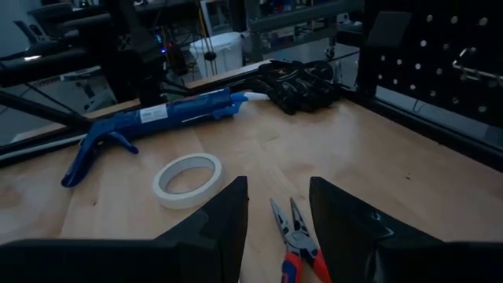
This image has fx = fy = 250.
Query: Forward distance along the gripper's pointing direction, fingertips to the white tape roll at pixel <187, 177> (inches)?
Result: About 9.6 inches.
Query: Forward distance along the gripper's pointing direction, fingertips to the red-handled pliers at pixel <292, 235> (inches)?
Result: About 4.3 inches.
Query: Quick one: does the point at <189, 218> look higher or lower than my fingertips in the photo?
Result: Lower.
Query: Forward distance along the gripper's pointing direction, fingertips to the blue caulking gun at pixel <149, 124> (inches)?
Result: About 14.9 inches.
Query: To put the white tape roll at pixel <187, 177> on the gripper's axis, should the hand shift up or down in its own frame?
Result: Down.
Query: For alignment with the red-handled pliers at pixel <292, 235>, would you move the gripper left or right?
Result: Right.
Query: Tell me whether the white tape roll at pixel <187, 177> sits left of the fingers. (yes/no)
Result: Yes.
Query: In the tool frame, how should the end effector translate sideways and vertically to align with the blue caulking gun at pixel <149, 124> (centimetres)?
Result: 21.3 centimetres to the left / 8.5 centimetres down.
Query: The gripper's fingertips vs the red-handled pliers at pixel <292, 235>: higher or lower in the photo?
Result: Higher.
